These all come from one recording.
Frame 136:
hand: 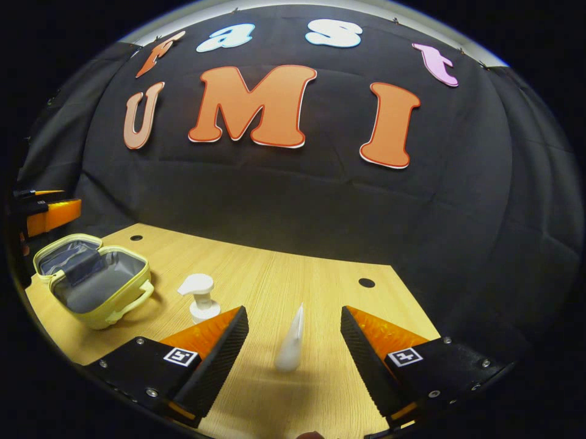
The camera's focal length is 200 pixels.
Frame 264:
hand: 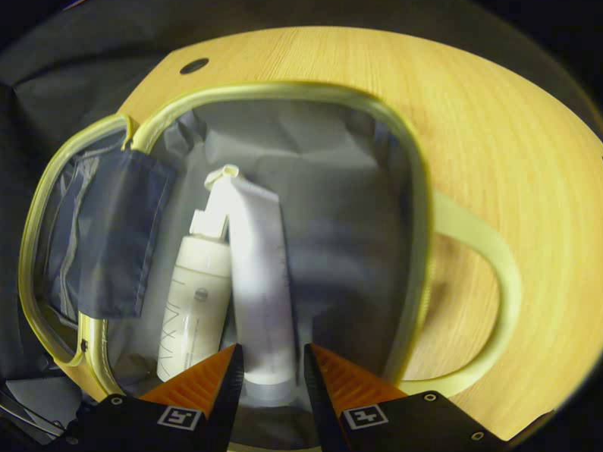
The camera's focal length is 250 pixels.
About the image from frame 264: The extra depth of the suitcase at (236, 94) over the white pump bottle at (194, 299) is 29 mm.
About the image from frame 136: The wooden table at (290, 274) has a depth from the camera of 536 mm.
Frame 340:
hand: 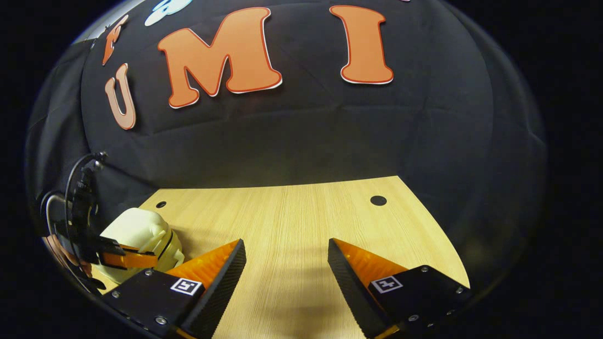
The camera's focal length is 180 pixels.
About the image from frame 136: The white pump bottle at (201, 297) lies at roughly 187 mm from the camera.
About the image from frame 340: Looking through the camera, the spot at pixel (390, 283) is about 72 mm away.
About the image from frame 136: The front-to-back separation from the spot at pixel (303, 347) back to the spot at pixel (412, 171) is 196 mm.
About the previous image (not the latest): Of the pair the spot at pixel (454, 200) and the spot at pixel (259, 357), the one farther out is the spot at pixel (454, 200).
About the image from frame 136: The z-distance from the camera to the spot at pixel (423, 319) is 350 mm.
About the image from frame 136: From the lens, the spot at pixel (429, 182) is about 482 mm away.
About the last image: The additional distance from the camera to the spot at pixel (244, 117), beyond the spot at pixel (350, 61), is 103 mm.
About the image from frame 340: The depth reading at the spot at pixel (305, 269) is 352 mm.
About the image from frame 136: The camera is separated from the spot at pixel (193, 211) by 621 mm.
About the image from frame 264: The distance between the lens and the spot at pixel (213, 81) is 290 mm.
